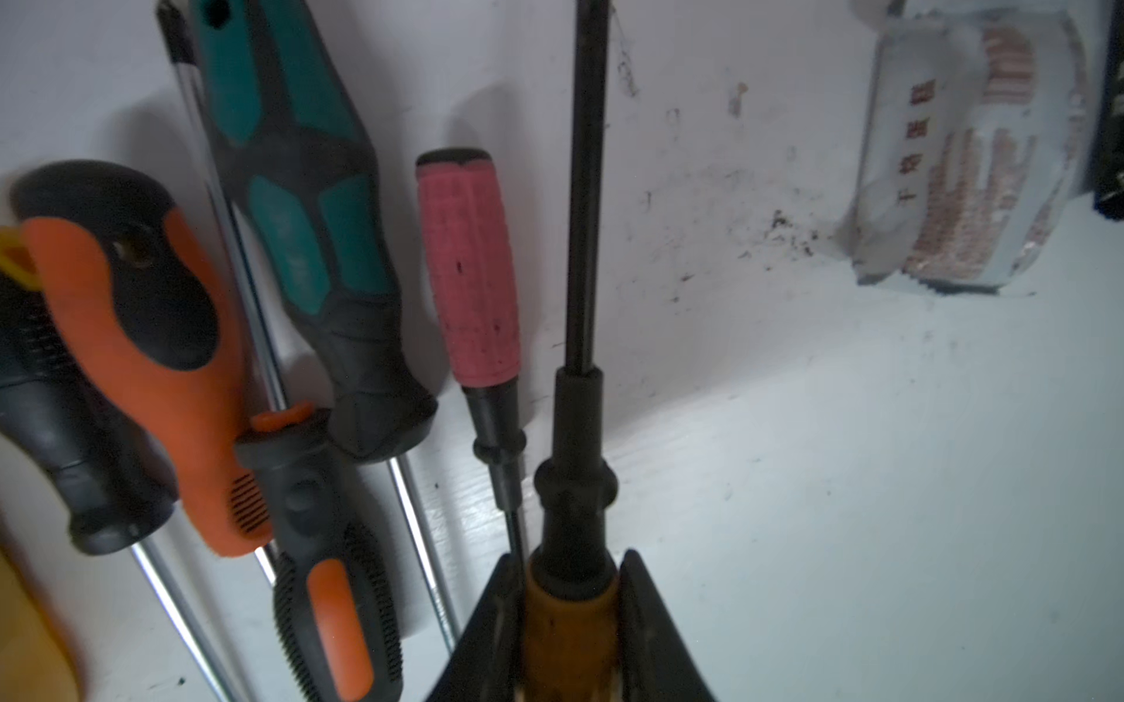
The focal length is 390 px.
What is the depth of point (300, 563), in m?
0.108
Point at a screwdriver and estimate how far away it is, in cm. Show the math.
Position in the image: (470, 264)
Edge pixels: (450, 360), (519, 348)
Apparent span = √((519 - 450)² + (360 - 348)²) = 70 px
Real span ≈ 1.8 cm
Distance from the camera = focal length · real span / apparent span = 390 · 1.8 / 70 = 10.0 cm
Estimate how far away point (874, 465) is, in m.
0.135
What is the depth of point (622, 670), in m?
0.073
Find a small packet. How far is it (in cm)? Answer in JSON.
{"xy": [977, 110], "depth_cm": 9.3}
